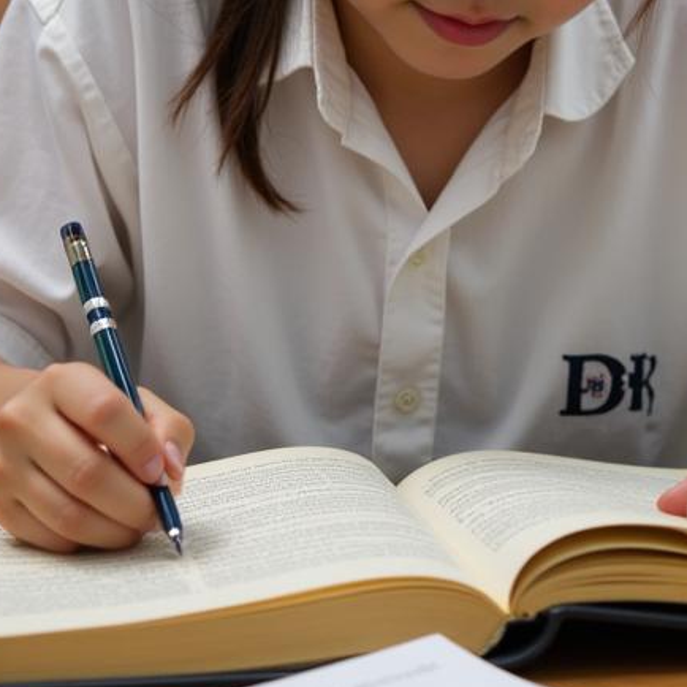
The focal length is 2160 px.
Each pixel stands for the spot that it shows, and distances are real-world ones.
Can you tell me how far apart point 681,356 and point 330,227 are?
239 millimetres

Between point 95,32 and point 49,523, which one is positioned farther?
point 95,32

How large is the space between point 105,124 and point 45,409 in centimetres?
34

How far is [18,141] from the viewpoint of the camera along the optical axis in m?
1.24

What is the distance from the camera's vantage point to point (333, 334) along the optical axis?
4.26 feet

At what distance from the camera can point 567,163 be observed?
1310 millimetres

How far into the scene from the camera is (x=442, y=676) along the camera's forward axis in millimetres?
825

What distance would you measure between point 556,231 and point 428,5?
0.23 metres

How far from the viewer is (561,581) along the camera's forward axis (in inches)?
35.0

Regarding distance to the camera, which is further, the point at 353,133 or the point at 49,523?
the point at 353,133

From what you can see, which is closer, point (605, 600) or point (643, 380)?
point (605, 600)

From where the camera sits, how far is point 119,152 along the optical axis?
127 cm

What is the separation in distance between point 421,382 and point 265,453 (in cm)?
26

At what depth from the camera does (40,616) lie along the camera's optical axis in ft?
2.79

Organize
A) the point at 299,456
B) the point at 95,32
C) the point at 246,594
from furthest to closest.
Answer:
the point at 95,32, the point at 299,456, the point at 246,594

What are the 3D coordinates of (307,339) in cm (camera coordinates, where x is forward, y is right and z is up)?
(131, -2, 0)

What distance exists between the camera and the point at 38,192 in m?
1.24

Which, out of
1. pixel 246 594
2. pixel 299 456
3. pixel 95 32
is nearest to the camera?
pixel 246 594

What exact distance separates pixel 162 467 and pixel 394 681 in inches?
6.6

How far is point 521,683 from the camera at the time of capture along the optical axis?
821 millimetres

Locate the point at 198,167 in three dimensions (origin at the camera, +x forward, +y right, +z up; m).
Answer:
(1.28, -0.09, 0.10)

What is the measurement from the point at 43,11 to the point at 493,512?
17.8 inches

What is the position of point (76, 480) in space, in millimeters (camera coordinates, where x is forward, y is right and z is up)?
(926, -113, -57)
